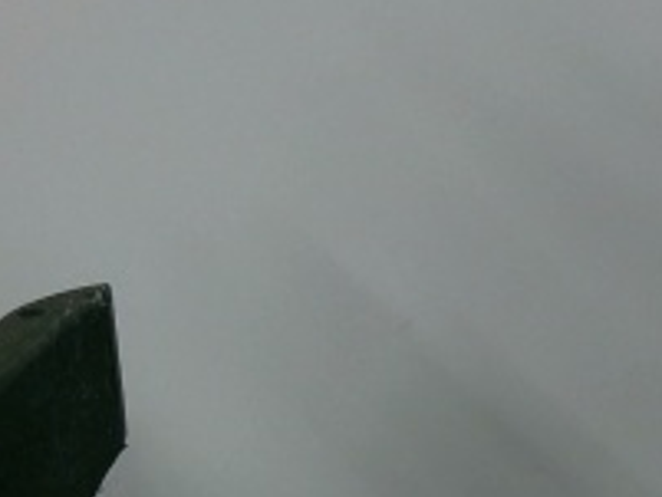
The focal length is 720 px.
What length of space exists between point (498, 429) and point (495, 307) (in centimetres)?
2.6

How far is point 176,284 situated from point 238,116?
0.042 meters

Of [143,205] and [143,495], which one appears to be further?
[143,205]

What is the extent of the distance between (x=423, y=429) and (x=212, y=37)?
0.105 metres

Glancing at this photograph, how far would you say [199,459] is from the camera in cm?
13.9

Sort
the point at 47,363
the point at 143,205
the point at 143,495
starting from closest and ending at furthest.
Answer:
the point at 47,363 < the point at 143,495 < the point at 143,205

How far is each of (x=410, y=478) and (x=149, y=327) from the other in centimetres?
6.1

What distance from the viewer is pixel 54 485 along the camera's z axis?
0.079 metres

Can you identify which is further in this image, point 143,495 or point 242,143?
point 242,143

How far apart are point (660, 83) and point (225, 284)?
11.7cm

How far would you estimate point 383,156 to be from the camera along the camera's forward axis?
165 millimetres

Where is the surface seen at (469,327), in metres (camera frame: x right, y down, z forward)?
(0.029, 0.017, 0.150)

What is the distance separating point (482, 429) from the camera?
0.466ft

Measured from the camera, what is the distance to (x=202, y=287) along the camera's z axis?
15.2cm

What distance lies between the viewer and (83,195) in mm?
160

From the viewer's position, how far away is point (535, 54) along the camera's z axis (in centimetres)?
17.6

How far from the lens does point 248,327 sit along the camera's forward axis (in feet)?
0.490

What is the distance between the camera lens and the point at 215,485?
138 mm

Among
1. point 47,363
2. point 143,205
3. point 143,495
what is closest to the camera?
point 47,363

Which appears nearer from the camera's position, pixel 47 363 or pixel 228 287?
pixel 47 363

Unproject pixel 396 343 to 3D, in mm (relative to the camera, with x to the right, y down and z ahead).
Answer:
(14, 20, 148)

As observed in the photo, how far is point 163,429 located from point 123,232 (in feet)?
0.142

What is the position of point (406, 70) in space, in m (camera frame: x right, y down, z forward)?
(0.018, -0.043, 0.174)
